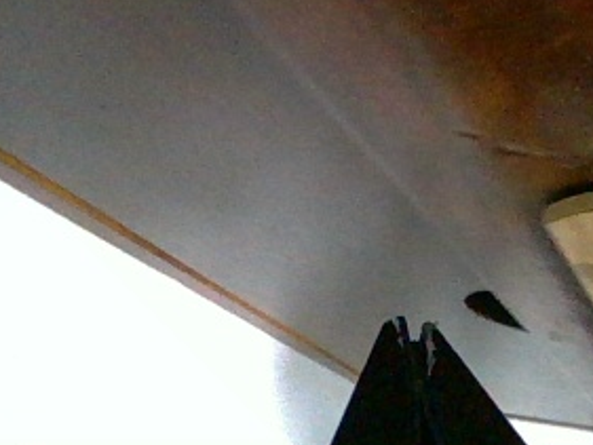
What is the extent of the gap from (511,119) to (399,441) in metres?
0.03

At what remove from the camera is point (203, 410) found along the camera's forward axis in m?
0.26

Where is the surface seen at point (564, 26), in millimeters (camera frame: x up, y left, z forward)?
(15, -21, 64)

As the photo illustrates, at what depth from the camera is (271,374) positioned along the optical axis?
28.9 centimetres

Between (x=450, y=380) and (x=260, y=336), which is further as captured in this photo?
(x=260, y=336)

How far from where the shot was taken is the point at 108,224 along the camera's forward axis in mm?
211

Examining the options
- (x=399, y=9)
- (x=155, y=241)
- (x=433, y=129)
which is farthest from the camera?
(x=155, y=241)

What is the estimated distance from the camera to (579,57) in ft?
0.22

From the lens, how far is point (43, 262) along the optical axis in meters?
0.20

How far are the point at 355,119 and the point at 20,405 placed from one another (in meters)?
0.14

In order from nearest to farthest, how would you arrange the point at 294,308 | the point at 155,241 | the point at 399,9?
the point at 399,9, the point at 155,241, the point at 294,308

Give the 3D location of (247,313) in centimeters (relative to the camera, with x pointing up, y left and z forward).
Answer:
(-2.8, 1.5, 26.9)

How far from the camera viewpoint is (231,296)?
0.26 meters

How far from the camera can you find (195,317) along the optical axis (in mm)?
253

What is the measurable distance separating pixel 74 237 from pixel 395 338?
0.13 m

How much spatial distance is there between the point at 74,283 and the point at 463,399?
0.476 feet

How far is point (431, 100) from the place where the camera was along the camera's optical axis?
8.2 cm

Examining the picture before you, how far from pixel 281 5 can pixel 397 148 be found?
0.096 feet

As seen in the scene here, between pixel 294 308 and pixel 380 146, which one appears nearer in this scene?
pixel 380 146

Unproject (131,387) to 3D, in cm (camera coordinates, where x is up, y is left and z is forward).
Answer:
(-4.4, 4.4, 23.0)

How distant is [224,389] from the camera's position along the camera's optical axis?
0.27m

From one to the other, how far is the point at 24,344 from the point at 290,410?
0.13 metres
